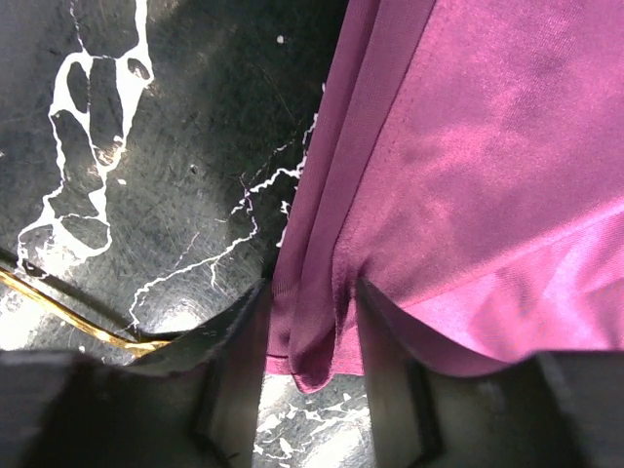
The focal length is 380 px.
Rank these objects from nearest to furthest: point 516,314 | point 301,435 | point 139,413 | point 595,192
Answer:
point 139,413 < point 595,192 < point 516,314 < point 301,435

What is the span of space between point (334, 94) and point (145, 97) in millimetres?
59

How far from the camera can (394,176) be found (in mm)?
132

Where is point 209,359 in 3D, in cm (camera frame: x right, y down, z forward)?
(-2.1, 2.3, 7.4)

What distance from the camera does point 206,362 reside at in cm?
7.1

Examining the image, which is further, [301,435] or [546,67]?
[301,435]

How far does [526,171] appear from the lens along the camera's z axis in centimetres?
13.2

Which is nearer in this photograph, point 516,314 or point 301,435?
point 516,314

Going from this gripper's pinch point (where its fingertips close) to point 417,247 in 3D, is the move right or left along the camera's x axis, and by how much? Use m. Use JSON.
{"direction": "right", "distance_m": 0.040}

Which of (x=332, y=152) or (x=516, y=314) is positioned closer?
(x=332, y=152)

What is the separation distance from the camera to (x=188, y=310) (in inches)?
6.16

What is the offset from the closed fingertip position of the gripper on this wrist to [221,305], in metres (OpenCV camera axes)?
(-0.037, 0.008, 0.007)

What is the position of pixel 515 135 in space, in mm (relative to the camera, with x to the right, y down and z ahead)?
(67, -34, 127)

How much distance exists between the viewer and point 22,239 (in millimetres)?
139

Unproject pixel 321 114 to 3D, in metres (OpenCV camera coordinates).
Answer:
(0.002, -0.039, 0.120)

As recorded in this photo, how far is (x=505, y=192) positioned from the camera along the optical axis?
0.135 m

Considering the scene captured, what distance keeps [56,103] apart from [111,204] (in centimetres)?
3.5

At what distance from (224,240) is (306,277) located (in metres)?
0.034

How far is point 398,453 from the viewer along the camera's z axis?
2.78 inches

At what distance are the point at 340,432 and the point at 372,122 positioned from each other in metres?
0.155

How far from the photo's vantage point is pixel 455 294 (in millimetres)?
154

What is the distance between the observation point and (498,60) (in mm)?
116

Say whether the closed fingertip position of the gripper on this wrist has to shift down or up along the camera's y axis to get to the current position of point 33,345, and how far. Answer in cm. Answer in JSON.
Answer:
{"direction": "down", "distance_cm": 2.7}

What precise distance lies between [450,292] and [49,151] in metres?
0.154

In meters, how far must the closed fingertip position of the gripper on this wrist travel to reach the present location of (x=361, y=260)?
0.022

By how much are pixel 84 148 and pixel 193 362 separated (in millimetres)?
92

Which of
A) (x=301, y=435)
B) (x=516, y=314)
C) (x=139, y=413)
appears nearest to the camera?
(x=139, y=413)
